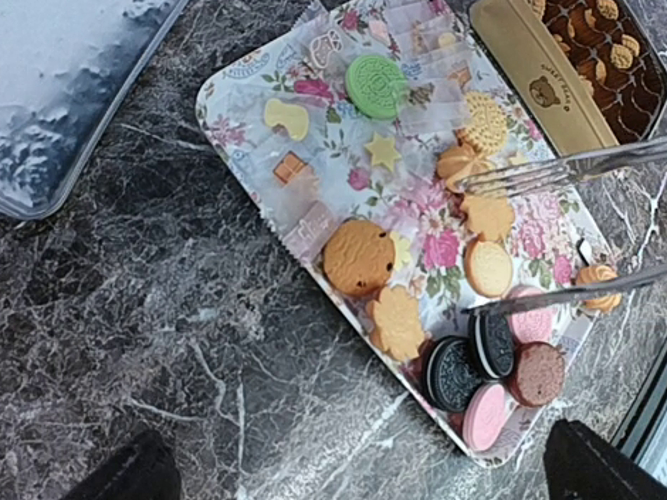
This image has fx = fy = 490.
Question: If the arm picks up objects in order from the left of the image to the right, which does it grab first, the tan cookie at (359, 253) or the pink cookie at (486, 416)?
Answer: The tan cookie.

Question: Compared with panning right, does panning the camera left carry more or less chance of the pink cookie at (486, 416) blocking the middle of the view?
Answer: Less.

